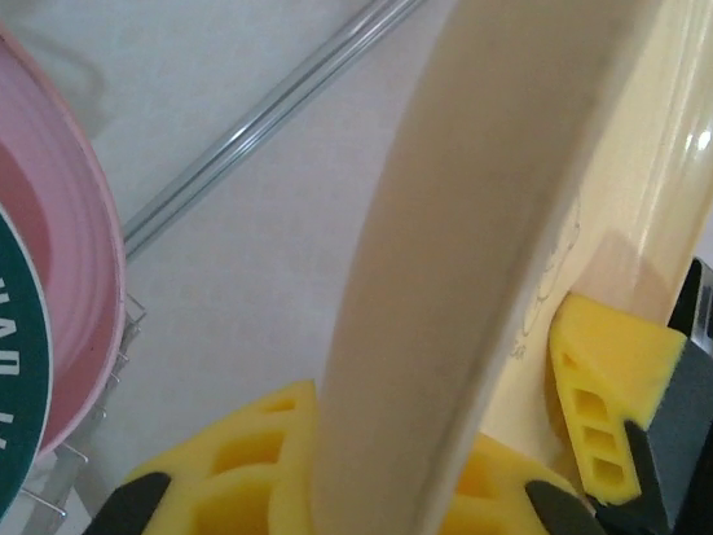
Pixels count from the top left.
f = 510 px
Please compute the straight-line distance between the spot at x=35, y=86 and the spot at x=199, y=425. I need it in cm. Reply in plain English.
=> About 63.5 centimeters, straight-line.
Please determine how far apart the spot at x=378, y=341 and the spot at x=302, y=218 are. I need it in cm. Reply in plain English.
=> It's about 63.8 centimeters.
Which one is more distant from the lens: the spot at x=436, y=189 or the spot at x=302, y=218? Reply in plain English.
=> The spot at x=302, y=218, by depth.
